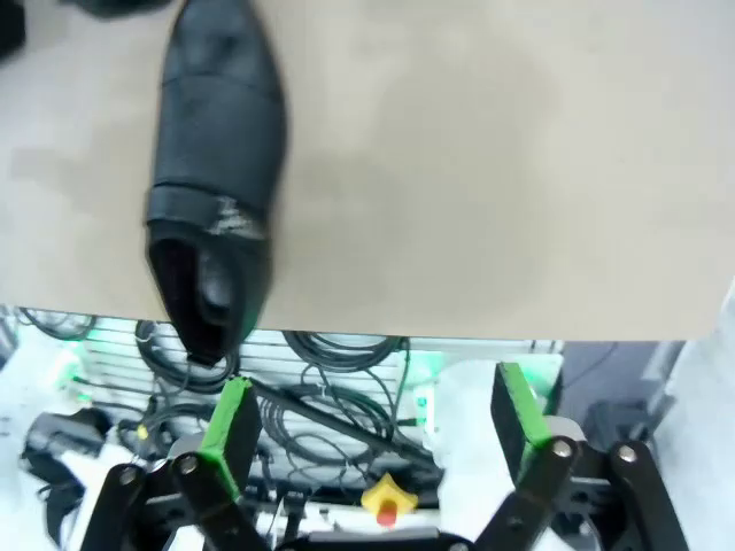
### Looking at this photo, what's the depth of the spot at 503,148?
283mm

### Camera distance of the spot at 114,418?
786mm

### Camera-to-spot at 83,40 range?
248mm

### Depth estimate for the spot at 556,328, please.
365mm

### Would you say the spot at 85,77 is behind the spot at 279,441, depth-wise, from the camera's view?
no

